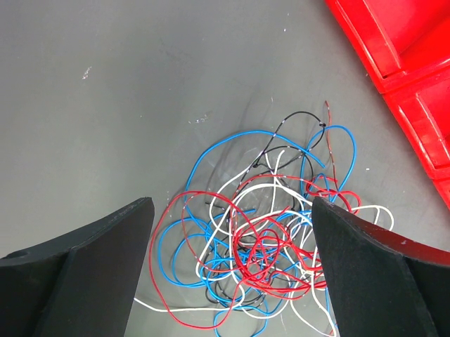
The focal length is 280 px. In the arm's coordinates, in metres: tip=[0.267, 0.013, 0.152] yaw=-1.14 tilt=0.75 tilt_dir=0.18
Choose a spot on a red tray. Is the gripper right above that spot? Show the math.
Red tray: at (399, 38)
Going straight down, the gripper lands at: (201, 168)
Error right in the picture ~ 0.218 m
Error up in the picture ~ 0.136 m
Picture right, in the arm's axes = (cos(yaw), sin(yaw)) = (cos(-1.14), sin(-1.14)) = (0.418, -0.909)
Picture up, in the arm's axes = (-sin(yaw), cos(yaw)) = (0.909, 0.418)
Move = error right * picture right + error up * picture up = 0.218 * (0.418, -0.909) + 0.136 * (0.909, 0.418) = (0.215, -0.141) m
Target = tip + move = (0.267, 0.013) + (0.215, -0.141) = (0.482, -0.128) m
Distance to move = sqrt(0.215**2 + (-0.141)**2) = 0.257 m
Lined up (within 0.02 m)? 0.257 >= 0.02, so no
